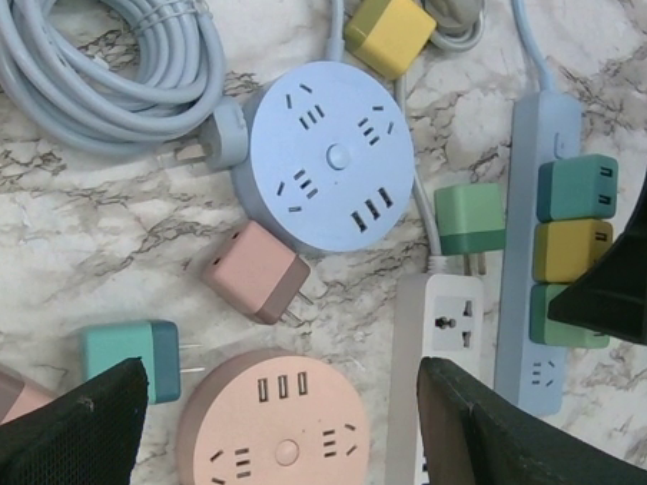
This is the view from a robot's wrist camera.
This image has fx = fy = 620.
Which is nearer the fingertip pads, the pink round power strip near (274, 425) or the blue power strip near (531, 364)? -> That's the pink round power strip.
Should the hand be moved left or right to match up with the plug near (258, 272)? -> For the plug near (258, 272), it's left.
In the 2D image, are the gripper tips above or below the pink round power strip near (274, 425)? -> In the 2D image, the gripper tips are above the pink round power strip near (274, 425).
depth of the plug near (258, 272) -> Looks like 13 inches.
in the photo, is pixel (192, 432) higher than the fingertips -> No.
